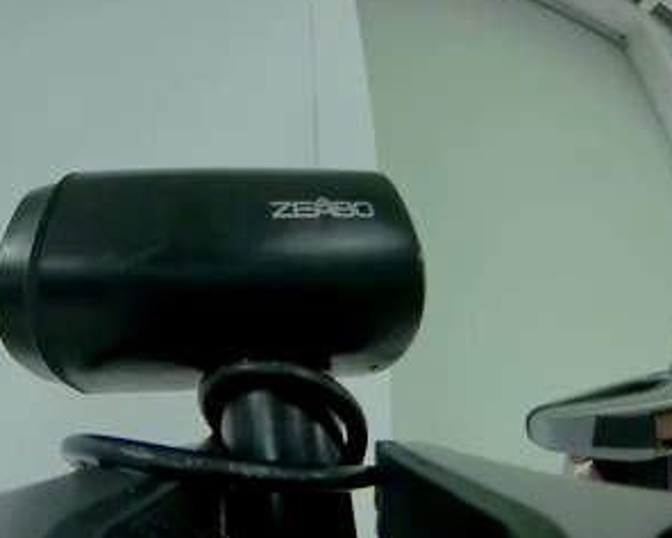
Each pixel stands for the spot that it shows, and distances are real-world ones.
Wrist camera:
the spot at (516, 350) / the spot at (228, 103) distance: 71.8 centimetres.
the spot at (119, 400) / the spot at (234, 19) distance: 66.5 centimetres.
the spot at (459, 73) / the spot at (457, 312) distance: 67.8 centimetres.
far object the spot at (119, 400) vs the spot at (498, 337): The spot at (498, 337).
